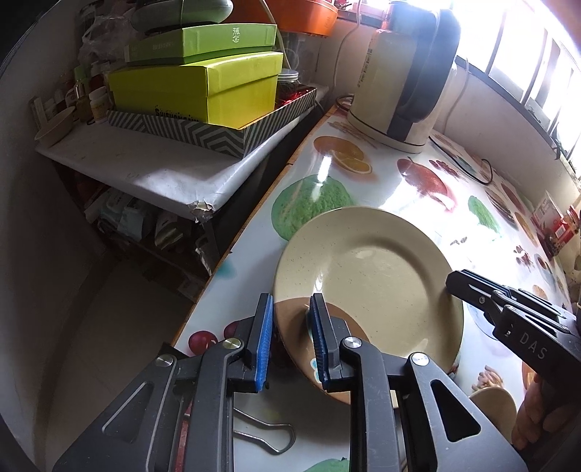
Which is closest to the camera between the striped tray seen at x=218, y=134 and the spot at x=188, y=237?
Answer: The striped tray seen at x=218, y=134 is nearer.
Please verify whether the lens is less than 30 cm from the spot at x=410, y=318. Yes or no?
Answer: Yes.
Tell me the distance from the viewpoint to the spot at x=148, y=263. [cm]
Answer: I'd estimate 72 cm.
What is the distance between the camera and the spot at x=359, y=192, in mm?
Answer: 211 mm from the camera.
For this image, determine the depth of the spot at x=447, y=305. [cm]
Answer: I'd estimate 14 cm.
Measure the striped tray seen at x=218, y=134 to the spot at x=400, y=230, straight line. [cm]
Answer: That's roughly 20 cm.
